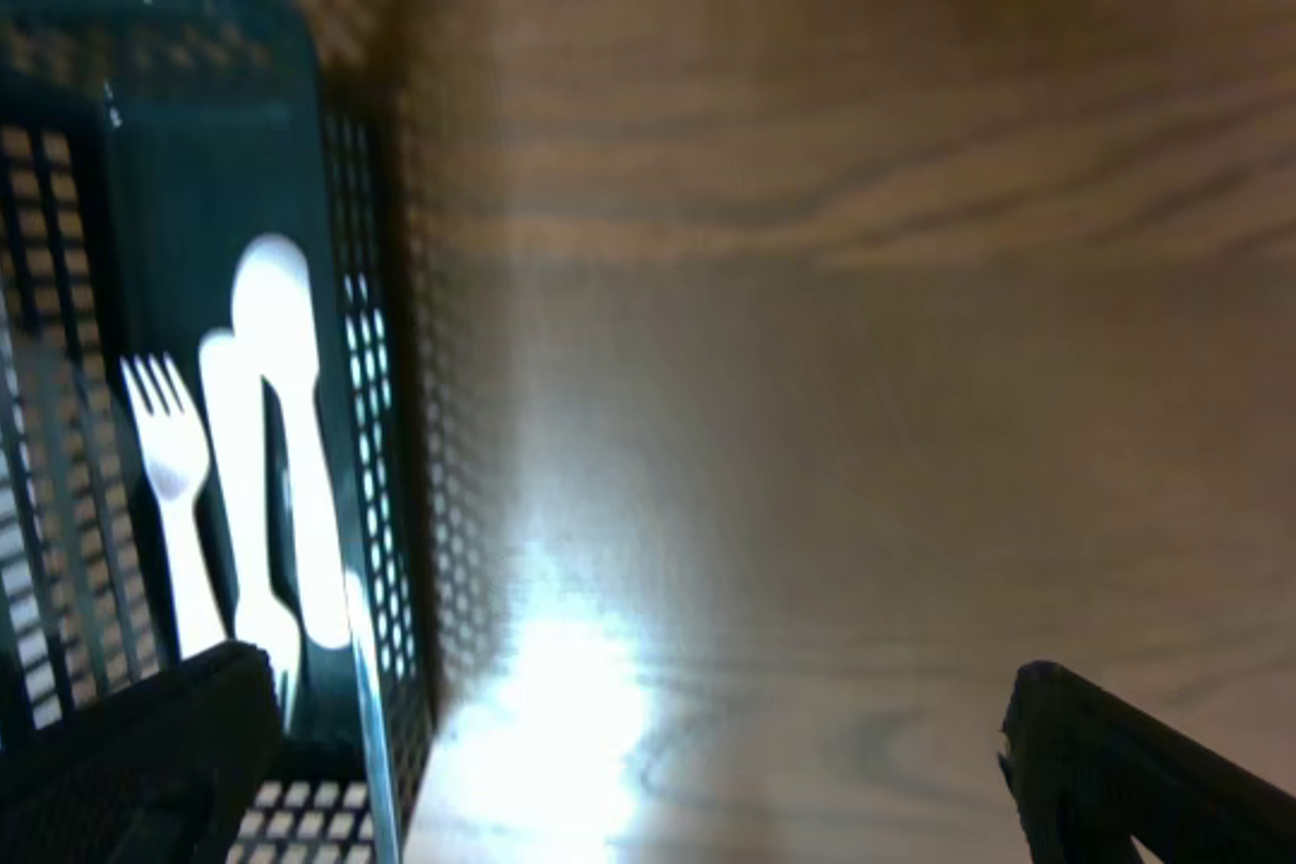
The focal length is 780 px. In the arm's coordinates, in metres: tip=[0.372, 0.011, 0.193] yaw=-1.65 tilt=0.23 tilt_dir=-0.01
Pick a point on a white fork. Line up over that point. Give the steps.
White fork: at (174, 447)
Going straight down, the gripper lands at: (646, 414)
Error right in the picture ≈ -0.180 m
Error up in the picture ≈ -0.012 m
Picture right, in the arm's axes = (cos(yaw), sin(yaw)) = (cos(-1.65), sin(-1.65)) = (-0.079, -0.997)
Picture up, in the arm's axes = (-sin(yaw), cos(yaw)) = (0.997, -0.079)
Move = error right × picture right + error up × picture up = -0.180 × (-0.079, -0.997) + (-0.012) × (0.997, -0.079) = (0.002, 0.180) m
Target = tip + move = (0.372, 0.011) + (0.002, 0.180) = (0.374, 0.191) m
Distance to move = √(0.002² + 0.180²) = 0.180 m
Lined up already (within 0.02 m)? 0.180 ≥ 0.02, so no
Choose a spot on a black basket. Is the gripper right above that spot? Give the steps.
Black basket: at (109, 135)
Going straight down, the gripper lands at: (646, 414)
Error right in the picture ≈ -0.191 m
Error up in the picture ≈ 0.100 m
Picture right, in the arm's axes = (cos(yaw), sin(yaw)) = (cos(-1.65), sin(-1.65)) = (-0.079, -0.997)
Picture up, in the arm's axes = (-sin(yaw), cos(yaw)) = (0.997, -0.079)
Move = error right × picture right + error up × picture up = -0.191 × (-0.079, -0.997) + 0.100 × (0.997, -0.079) = (0.115, 0.183) m
Target = tip + move = (0.372, 0.011) + (0.115, 0.183) = (0.487, 0.194) m
Distance to move = √(0.115² + 0.183²) = 0.216 m
Lined up (within 0.02 m)? 0.216 ≥ 0.02, so no
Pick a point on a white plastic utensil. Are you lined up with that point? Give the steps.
White plastic utensil: at (270, 303)
Going straight down, the gripper lands at: (646, 414)
Error right in the picture ≈ -0.137 m
Error up in the picture ≈ 0.042 m
Picture right, in the arm's axes = (cos(yaw), sin(yaw)) = (cos(-1.65), sin(-1.65)) = (-0.079, -0.997)
Picture up, in the arm's axes = (-sin(yaw), cos(yaw)) = (0.997, -0.079)
Move = error right × picture right + error up × picture up = -0.137 × (-0.079, -0.997) + 0.042 × (0.997, -0.079) = (0.053, 0.133) m
Target = tip + move = (0.372, 0.011) + (0.053, 0.133) = (0.425, 0.144) m
Distance to move = √(0.053² + 0.133²) = 0.143 m
Lined up (within 0.02 m)? 0.143 ≥ 0.02, so no
